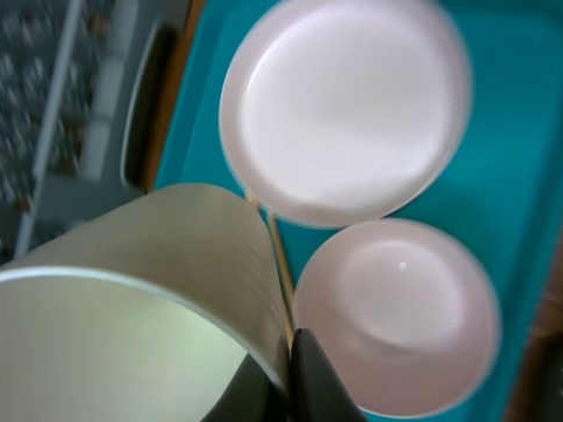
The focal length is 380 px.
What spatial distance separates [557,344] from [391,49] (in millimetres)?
227

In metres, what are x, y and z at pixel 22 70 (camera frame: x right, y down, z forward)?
(-0.280, -0.152, 0.410)

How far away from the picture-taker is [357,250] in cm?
26.7

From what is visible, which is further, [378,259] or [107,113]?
[107,113]

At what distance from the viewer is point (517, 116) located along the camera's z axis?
9.96 inches

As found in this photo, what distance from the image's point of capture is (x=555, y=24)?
0.247 m

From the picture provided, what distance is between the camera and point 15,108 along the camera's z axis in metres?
0.413

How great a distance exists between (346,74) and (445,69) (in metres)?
0.072

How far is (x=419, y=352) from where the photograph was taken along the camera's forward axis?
0.258 meters

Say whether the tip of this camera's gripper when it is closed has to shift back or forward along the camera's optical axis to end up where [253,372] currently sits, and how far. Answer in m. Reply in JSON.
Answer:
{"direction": "back", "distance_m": 0.025}

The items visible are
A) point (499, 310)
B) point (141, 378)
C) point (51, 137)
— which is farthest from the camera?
point (51, 137)

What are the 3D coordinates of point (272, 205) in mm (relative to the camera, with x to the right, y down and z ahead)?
(-7, -4, 290)

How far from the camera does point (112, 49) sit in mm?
306

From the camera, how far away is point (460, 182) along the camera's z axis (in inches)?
10.41

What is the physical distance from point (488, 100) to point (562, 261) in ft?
0.383

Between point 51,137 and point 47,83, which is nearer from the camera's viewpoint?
point 51,137

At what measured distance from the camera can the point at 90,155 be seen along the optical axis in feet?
1.017

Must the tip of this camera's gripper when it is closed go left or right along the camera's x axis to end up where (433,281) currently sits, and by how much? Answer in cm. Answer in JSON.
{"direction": "right", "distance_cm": 10.2}

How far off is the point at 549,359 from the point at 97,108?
0.371 metres

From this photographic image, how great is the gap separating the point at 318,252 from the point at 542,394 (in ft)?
0.552

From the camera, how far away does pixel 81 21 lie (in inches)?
10.85

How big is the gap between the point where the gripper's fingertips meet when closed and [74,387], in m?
0.066

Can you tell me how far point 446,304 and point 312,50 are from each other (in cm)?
21.5

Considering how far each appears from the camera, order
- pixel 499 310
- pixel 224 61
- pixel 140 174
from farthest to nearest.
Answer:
1. pixel 140 174
2. pixel 224 61
3. pixel 499 310

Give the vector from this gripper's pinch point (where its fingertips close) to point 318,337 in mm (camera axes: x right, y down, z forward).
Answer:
(25, 52, 166)

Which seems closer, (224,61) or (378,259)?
(378,259)

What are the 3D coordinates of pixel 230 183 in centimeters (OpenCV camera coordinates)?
(-4.4, -2.4, 32.9)
